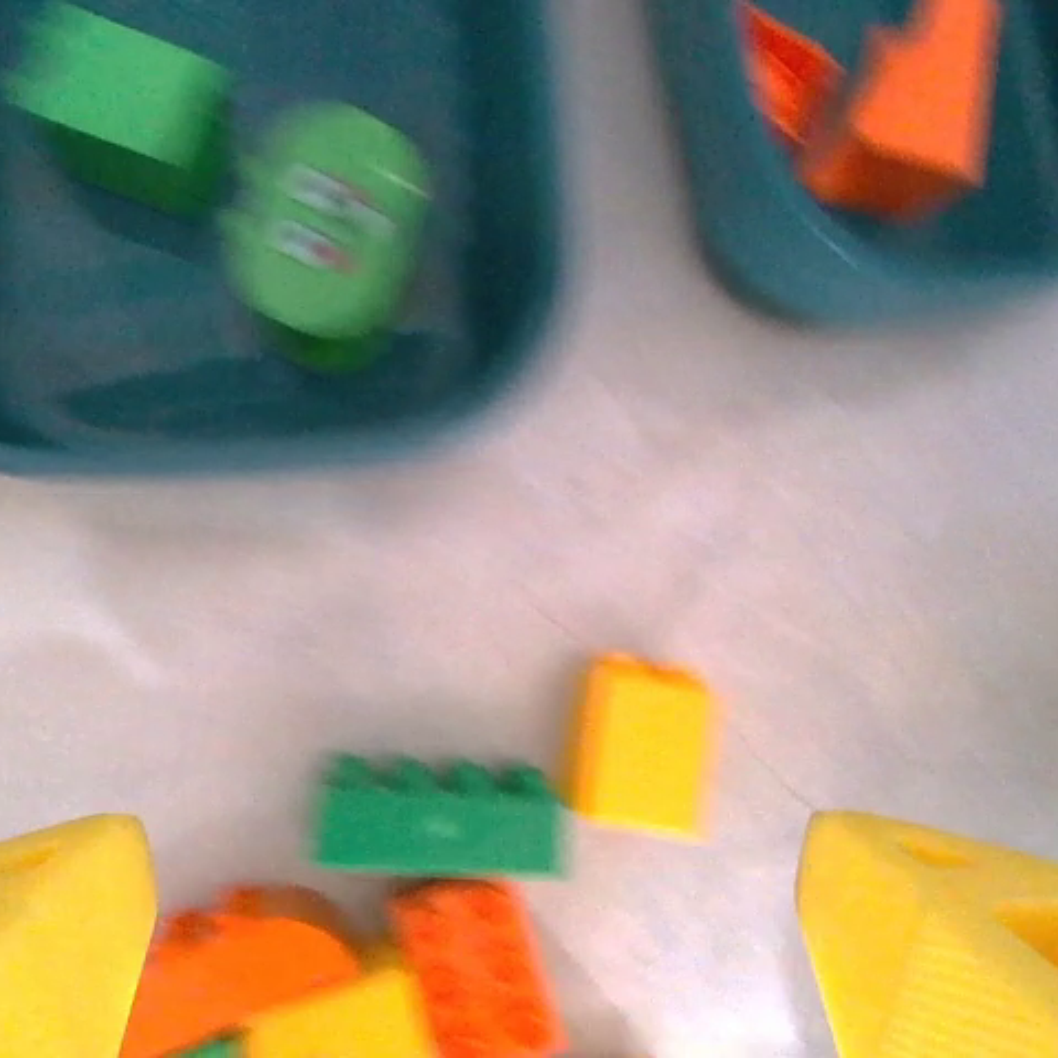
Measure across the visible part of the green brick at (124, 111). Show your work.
Real span ≈ 6.7 cm
Edge pixels: (14, 67), (225, 151)
Span in the image = √((225 − 14)² + (151 − 67)²) = 227 px
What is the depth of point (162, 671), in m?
0.235
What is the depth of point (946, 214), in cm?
28.8
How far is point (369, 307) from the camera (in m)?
0.222
